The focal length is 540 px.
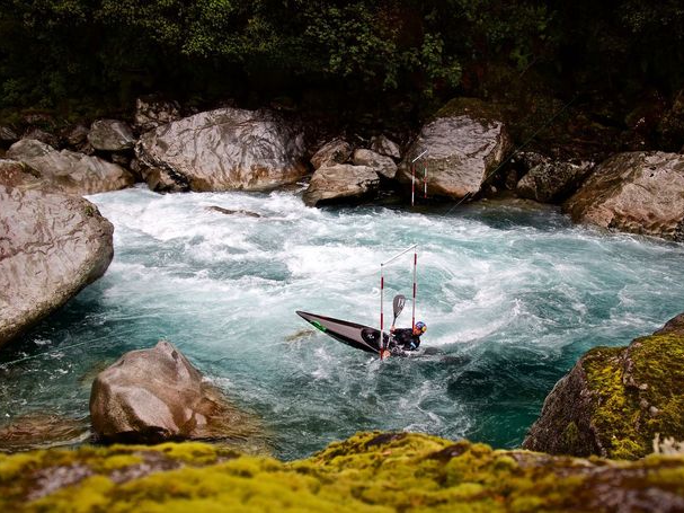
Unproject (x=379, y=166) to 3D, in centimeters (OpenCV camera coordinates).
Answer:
(112, -272, 1634)

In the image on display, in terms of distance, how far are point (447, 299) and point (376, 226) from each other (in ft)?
13.5

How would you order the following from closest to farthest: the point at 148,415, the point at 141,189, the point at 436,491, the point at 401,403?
the point at 436,491, the point at 148,415, the point at 401,403, the point at 141,189

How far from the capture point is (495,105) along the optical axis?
1689 centimetres

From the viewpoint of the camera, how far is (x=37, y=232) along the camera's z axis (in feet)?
31.3

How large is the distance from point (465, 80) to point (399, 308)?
1215cm

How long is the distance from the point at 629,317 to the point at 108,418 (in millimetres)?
8618

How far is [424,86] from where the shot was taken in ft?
58.4

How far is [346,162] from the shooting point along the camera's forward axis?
56.4 ft

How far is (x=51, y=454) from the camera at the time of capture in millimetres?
2469

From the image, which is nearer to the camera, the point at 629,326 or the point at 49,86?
the point at 629,326

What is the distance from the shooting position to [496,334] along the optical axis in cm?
924

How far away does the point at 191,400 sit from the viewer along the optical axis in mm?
6928

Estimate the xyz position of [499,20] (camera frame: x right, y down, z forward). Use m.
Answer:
(5.07, -7.57, 17.41)

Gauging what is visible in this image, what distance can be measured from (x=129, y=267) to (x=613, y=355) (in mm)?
9878

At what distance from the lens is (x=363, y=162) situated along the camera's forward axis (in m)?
16.5

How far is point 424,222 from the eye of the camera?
14345 mm

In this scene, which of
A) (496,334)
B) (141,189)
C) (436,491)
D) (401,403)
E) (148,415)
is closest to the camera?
(436,491)

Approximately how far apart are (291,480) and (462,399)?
18.3ft

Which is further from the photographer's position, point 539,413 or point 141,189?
point 141,189

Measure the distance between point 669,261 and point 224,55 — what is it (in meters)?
14.1

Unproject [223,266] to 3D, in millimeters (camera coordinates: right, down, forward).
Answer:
(-2574, 221, 11805)

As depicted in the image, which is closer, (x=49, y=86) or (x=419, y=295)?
(x=419, y=295)
